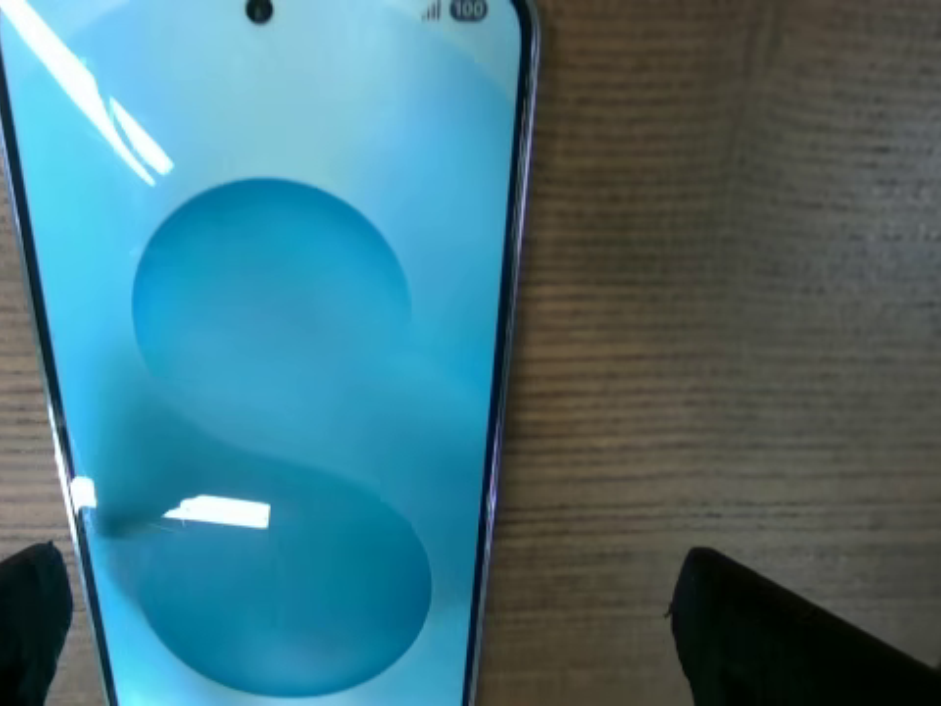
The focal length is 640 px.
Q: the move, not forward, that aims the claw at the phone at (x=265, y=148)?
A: Left by 15 millimetres, up by 59 millimetres
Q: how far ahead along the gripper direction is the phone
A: ~20 millimetres
